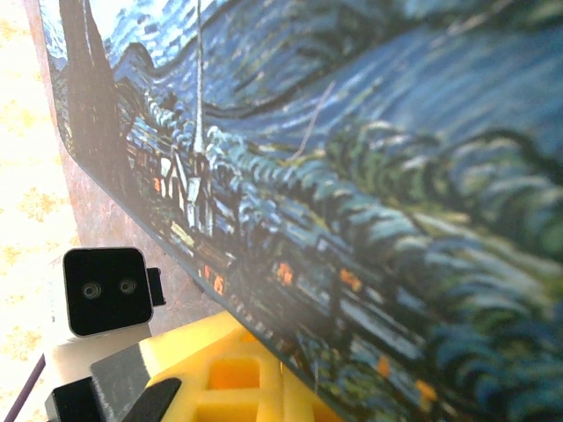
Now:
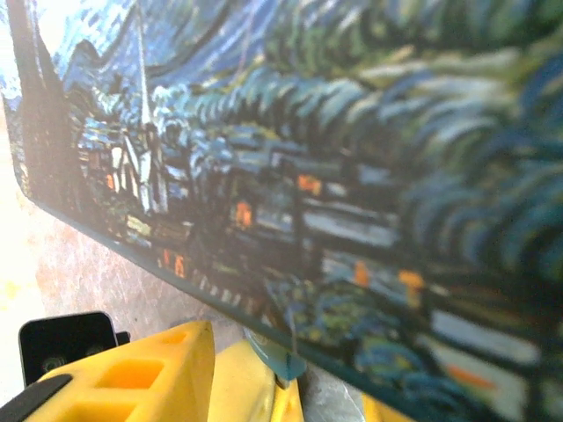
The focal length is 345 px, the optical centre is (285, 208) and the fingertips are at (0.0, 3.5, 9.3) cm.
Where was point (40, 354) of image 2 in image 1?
[81, 279]
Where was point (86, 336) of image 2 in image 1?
[121, 269]
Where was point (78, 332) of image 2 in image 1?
[114, 265]
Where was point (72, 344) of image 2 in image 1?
[108, 277]
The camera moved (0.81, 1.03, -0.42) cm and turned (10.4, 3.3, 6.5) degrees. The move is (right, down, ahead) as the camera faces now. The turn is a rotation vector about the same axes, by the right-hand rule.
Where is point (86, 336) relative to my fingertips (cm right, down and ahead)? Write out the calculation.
Match in image 1: (121, 269)
Lens distortion: small
With the camera's turn undone = (121, 269) rotated by (-10.4, -3.3, -6.5) degrees = (98, 361)
Disparity in y = 361 - 336 = 25 px
Pixels from centre = 361 - 208 = 153 px
Depth = (focal length * move down - pixels from centre * move ahead) / disparity = (345 * 1.03 - 153 * (-0.42)) / 25 = (355.35 - (-64.26)) / 25 = 419.61 / 25 = 16.8 cm
Right of the camera = (x - centre x) * depth / focal length = (86 - 285) * 16.8 / 345 = -9.7 cm
Down from the camera = (y - centre y) * depth / focal length = (336 - 208) * 16.8 / 345 = 6.2 cm
Offset = (right, down, depth) - fingertips = (-9.7, 6.2, 16.8) - (0.0, 3.5, 9.3) = (-9.7, 2.7, 7.5) cm
Between the fingers? no
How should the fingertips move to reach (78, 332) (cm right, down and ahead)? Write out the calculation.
Match in image 1: (114, 265)
Lens distortion: small
With the camera's turn undone = (114, 265) rotated by (-10.4, -3.3, -6.5) degrees = (90, 357)
Disparity in y = 357 - 332 = 25 px
Pixels from centre = 357 - 208 = 149 px
Depth = (focal length * move down - pixels from centre * move ahead) / disparity = (345 * 1.03 - 149 * (-0.42)) / 25 = (355.35 - (-62.58)) / 25 = 417.93 / 25 = 16.7 cm
Right of the camera = (x - centre x) * depth / focal length = (78 - 285) * 16.7 / 345 = -10.0 cm
Down from the camera = (y - centre y) * depth / focal length = (332 - 208) * 16.7 / 345 = 6.0 cm
Offset = (right, down, depth) - fingertips = (-10.0, 6.0, 16.7) - (0.0, 3.5, 9.3) = (-10.0, 2.5, 7.4) cm
Between the fingers? no
